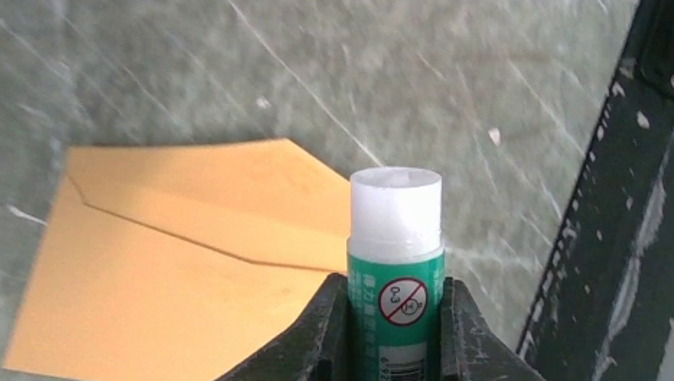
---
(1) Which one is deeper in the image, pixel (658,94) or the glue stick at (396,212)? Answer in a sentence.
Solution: Pixel (658,94) is deeper.
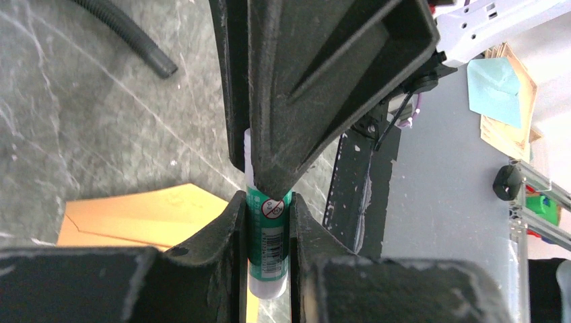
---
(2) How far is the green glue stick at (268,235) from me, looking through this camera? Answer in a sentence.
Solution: I'd estimate 12.3 centimeters.
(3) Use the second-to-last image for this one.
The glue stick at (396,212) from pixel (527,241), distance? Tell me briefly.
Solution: Around 34.2 centimeters, point to point.
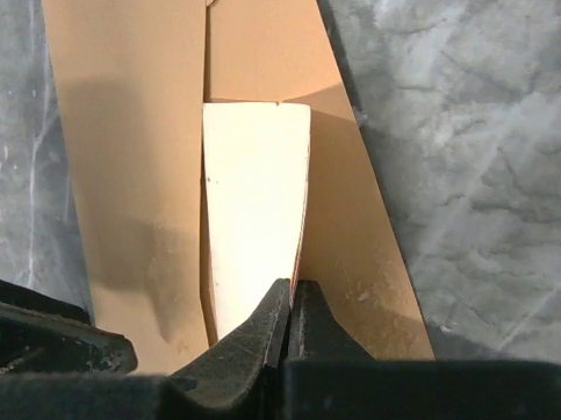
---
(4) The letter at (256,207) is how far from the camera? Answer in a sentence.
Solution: Its depth is about 15.6 centimeters.
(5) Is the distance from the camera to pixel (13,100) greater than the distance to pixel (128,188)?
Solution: yes
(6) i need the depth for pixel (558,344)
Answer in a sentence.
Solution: It's about 10.9 centimeters away.
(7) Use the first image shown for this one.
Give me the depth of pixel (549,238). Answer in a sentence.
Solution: Its depth is about 43.3 centimeters.
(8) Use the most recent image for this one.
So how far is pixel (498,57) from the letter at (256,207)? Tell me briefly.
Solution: Best guess: 8.1 centimeters.
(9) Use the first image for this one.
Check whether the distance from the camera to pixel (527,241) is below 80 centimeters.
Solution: yes
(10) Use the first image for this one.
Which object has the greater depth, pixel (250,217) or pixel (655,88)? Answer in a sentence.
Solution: That's pixel (655,88).
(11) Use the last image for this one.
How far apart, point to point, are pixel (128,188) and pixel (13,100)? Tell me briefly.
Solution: About 9.1 centimeters, straight-line.
